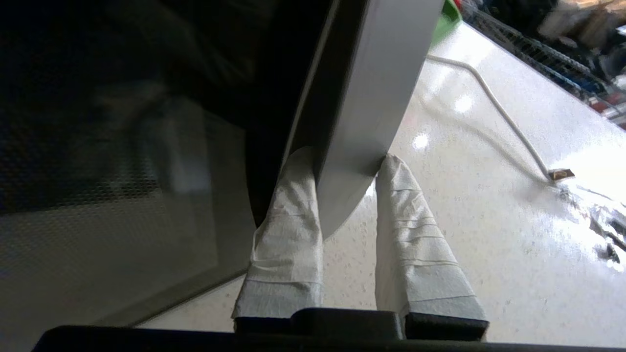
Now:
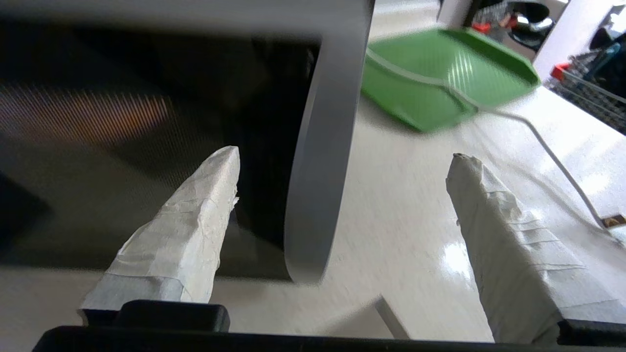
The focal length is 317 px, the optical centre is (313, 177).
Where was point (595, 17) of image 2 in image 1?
out of view
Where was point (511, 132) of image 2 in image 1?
[450, 81]
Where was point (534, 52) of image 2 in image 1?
out of view
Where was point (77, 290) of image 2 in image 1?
out of view
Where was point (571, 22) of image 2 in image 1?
out of view
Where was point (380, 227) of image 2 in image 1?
[349, 237]
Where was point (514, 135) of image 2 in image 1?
[453, 85]
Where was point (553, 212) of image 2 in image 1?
[508, 171]
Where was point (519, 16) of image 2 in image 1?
out of view
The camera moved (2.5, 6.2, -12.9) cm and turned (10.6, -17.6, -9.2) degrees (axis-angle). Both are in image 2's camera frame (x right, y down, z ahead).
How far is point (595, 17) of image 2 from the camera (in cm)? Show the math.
In image 1: out of view, so can't triangulate
Depth: about 111.5 cm
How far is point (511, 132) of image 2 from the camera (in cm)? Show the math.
In image 1: (450, 81)
Lens distortion: small
Corrected for the turn = (450, 81) rotated by (-10.6, 17.6, 9.2) degrees = (592, 164)
Disparity in x = 592 - 511 = 81 px
Pixels from centre = 592 - 313 = 279 px
Depth = (focal length * move right - pixels from centre * move ahead) / disparity = (317 * 2.5 - 279 * (-12.9)) / 81 = (792.5 - (-3599.1)) / 81 = 4391.6 / 81 = 54.2 cm
